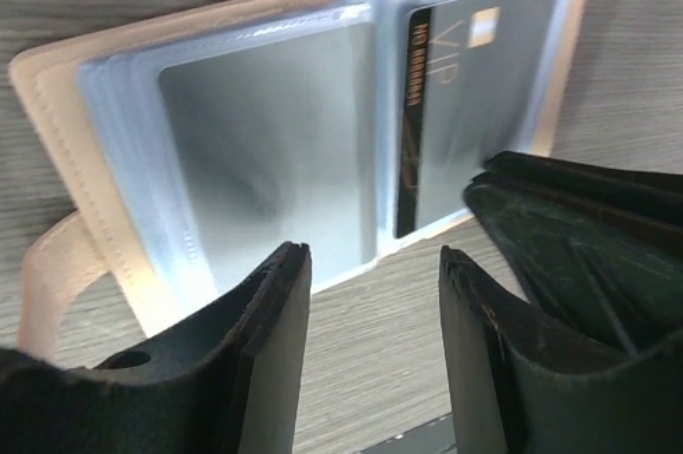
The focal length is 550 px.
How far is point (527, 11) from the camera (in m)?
0.16
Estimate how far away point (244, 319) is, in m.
0.09
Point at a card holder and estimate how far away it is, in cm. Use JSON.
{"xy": [139, 140], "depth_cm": 12.4}
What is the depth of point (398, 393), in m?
0.27
